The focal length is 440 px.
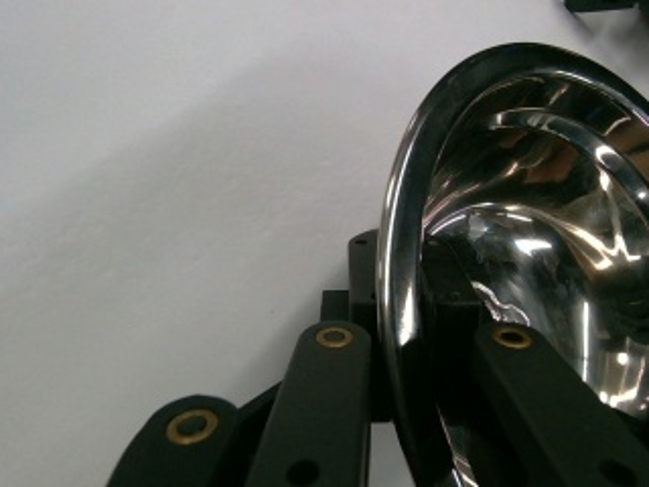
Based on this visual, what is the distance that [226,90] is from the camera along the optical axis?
0.16 meters

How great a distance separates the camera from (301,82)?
0.18m

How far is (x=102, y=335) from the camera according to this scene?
13.0cm

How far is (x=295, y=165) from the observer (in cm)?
16.7

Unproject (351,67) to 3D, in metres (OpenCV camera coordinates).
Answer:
(0.012, -0.076, 0.190)

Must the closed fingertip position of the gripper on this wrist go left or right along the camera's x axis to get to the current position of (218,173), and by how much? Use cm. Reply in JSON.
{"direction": "left", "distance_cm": 5.4}

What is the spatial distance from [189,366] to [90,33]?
4.45 inches

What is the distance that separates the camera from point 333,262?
164mm

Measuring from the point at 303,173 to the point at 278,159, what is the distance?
0.01 meters

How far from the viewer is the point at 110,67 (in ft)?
0.49

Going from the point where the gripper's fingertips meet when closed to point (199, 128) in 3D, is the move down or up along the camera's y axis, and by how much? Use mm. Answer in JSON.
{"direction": "up", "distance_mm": 47}

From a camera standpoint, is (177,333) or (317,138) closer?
(177,333)

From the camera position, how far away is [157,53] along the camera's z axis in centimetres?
15.7

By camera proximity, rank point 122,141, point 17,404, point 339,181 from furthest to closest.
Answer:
point 339,181 > point 122,141 > point 17,404

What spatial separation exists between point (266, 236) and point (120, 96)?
0.07 meters

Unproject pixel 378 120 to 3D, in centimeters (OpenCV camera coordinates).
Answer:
(2.3, -5.3, 18.8)

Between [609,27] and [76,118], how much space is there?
32.9 cm

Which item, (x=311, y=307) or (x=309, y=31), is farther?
(x=309, y=31)

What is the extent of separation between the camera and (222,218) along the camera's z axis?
0.497ft

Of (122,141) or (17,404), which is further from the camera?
(122,141)

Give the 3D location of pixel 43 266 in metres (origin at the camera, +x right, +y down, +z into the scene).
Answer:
(-0.078, 0.007, 0.129)

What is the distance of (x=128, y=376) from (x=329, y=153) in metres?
0.10

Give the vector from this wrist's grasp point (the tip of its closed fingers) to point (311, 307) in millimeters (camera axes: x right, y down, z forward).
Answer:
(-22, 15, 44)

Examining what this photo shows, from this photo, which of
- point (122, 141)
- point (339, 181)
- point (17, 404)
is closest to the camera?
point (17, 404)

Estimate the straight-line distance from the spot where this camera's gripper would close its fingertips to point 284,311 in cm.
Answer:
5.3

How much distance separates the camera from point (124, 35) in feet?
0.51

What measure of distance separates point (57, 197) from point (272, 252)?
0.07 m
